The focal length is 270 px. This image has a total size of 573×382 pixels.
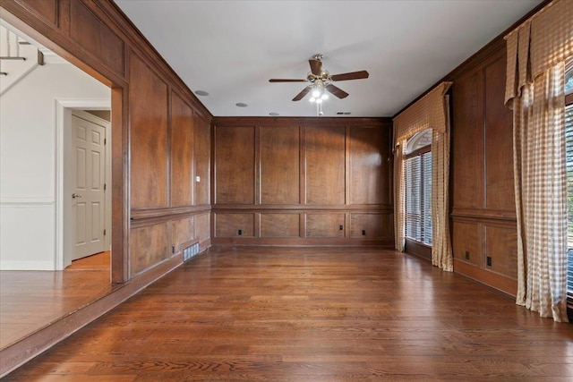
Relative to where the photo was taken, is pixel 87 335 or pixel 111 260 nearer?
pixel 87 335

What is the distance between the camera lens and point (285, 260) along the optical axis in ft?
15.0

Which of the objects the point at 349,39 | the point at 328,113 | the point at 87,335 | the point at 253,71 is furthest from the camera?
the point at 328,113

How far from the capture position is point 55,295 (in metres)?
2.61

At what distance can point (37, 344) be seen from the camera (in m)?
1.80

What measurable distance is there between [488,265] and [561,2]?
263 centimetres

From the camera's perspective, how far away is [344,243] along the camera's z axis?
5.97 meters

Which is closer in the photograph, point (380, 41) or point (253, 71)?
point (380, 41)

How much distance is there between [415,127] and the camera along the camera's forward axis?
4766 millimetres

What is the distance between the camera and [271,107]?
5359mm

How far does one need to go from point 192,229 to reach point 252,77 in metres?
2.80

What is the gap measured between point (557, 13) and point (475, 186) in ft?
6.14

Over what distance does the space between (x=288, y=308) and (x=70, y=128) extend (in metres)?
3.74

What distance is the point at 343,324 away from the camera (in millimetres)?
2258

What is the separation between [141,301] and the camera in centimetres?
277

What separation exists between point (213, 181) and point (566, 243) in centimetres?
549

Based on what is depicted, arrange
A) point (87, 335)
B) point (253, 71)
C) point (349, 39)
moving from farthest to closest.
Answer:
point (253, 71), point (349, 39), point (87, 335)

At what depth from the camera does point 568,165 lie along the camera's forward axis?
7.79ft

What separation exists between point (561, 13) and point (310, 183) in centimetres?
437

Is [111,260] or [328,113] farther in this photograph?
[328,113]

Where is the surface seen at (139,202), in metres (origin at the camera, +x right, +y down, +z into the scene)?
(-1.65, 0.13, 3.08)

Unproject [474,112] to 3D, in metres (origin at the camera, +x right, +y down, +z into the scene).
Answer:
(2.41, -1.01, 3.52)

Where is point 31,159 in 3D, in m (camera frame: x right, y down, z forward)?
(-3.28, -0.40, 3.54)
